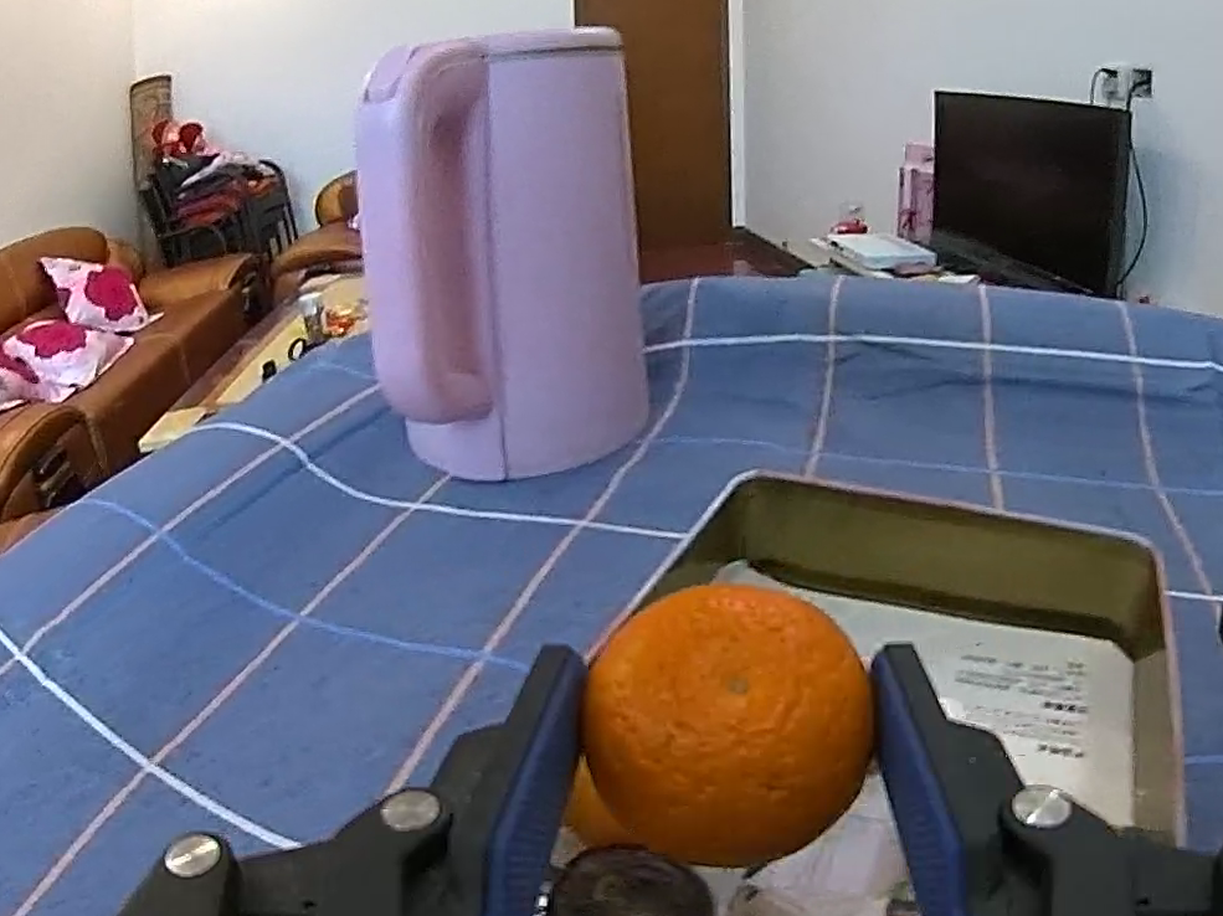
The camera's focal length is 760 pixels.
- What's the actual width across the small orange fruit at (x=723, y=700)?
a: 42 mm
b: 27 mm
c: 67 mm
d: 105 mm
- a: 42 mm
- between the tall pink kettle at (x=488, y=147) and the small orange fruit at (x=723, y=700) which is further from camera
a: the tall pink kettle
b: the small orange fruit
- a: the tall pink kettle
